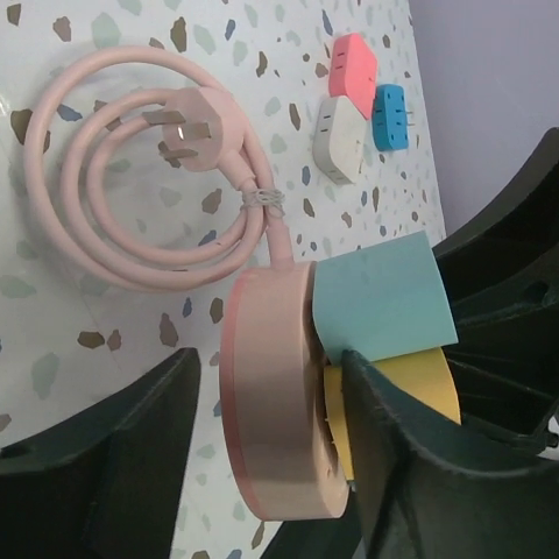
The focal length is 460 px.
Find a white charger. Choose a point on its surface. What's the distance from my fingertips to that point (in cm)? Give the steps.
Where the fingertips would meet: at (268, 358), depth ≈ 14.8 cm
White charger: at (341, 125), depth ≈ 37.4 cm
Forward = object depth − fingertip depth = 37.4 − 14.8 = 22.6 cm
Right of the fingertips ≈ 4.8 cm
Down from the fingertips ≈ -15.5 cm
Total distance = √(forward² + right² + down²) = √(22.6² + 4.8² + (-15.5)²) = 27.8 cm
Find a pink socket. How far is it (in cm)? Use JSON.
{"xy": [290, 478], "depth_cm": 14.8}
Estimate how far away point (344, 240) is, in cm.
41.3
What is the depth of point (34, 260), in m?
0.196
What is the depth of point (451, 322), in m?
0.142
